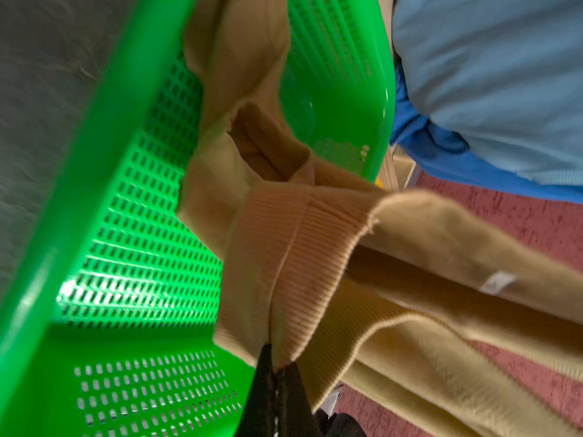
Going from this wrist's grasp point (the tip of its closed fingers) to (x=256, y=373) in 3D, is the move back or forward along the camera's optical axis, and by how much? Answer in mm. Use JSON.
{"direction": "back", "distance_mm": 18}

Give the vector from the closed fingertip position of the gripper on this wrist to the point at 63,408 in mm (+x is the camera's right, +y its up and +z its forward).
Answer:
(-139, -63, 52)

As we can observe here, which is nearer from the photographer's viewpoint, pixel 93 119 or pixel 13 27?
pixel 93 119

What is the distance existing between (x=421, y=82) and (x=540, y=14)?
0.138 meters

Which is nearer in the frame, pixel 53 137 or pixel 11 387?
pixel 11 387

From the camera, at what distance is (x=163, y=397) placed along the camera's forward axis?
198mm

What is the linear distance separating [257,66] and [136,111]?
0.138 metres

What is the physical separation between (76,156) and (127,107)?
0.025 metres

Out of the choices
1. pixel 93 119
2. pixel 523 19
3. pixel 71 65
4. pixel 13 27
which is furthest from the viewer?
pixel 523 19

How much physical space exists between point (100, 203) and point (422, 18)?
50.6 centimetres

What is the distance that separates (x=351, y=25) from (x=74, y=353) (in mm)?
339

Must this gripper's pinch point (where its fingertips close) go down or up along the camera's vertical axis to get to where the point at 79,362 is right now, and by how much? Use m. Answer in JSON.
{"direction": "down", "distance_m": 0.052}

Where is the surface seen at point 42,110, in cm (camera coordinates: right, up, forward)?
(-15.2, 6.2, 13.9)

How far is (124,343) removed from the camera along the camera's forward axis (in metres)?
0.208

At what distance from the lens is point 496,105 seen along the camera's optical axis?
0.362 meters

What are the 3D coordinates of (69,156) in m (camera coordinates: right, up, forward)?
(-0.081, 0.021, 0.085)

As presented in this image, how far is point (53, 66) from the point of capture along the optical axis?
13.8 centimetres

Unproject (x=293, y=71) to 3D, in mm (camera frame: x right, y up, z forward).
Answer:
(2, 154, 274)

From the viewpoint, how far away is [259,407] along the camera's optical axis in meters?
0.065

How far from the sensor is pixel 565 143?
12.83 inches

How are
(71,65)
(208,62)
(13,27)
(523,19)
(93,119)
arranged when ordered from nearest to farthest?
1. (93,119)
2. (13,27)
3. (71,65)
4. (208,62)
5. (523,19)

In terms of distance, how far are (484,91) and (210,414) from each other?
50.3cm

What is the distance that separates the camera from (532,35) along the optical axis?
1.074 ft

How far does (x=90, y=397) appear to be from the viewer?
6.46 inches

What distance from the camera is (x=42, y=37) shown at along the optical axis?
5.19 inches

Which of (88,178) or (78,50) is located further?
(78,50)

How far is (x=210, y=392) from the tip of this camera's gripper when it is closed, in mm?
187
